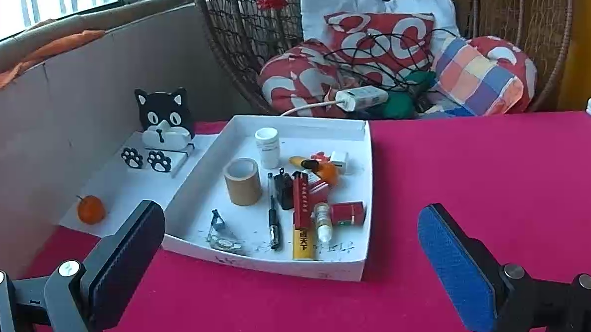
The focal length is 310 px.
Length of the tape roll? It comes to about 6.9 centimetres.
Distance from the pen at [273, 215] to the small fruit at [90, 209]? They're about 27.8 centimetres apart.
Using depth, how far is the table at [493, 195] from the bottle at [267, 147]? I get 35.8 centimetres.
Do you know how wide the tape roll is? Just about 4.6 centimetres.
